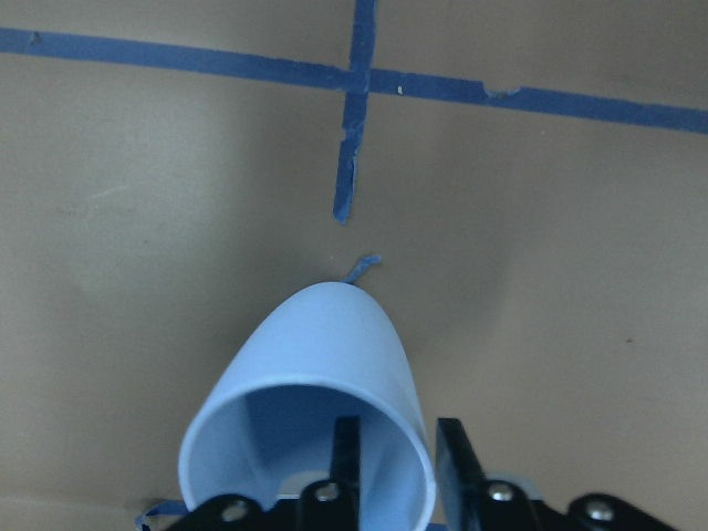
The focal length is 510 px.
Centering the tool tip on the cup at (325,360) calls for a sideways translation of 0.9 inches left.
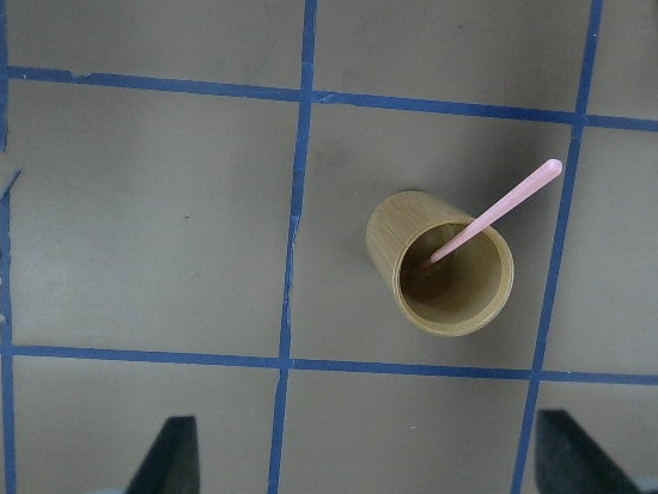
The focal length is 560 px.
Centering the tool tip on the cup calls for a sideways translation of 3.4 inches right.
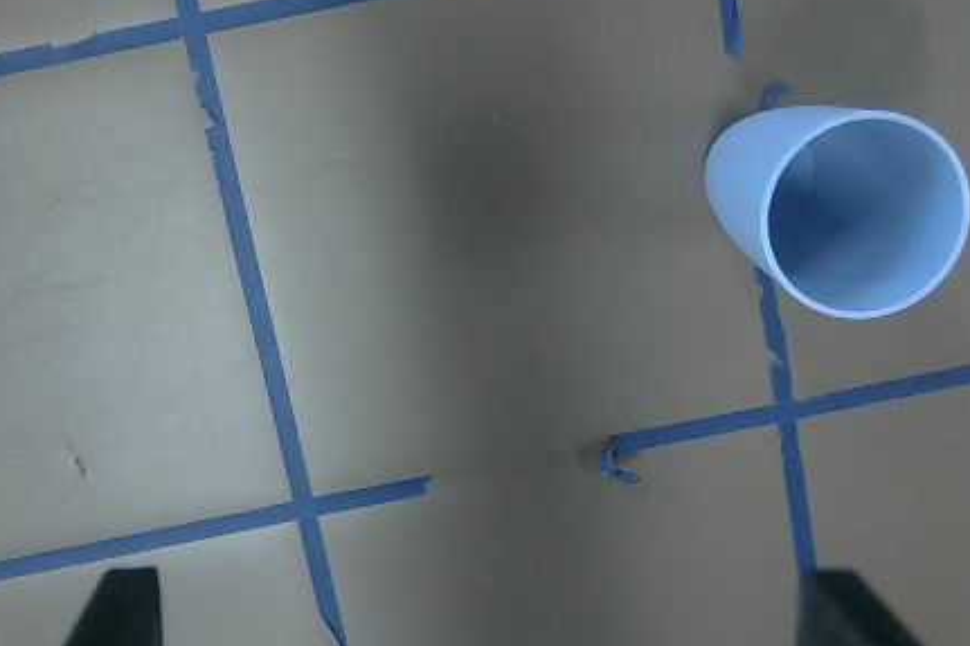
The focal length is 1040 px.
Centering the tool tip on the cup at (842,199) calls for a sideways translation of 7.4 inches right.
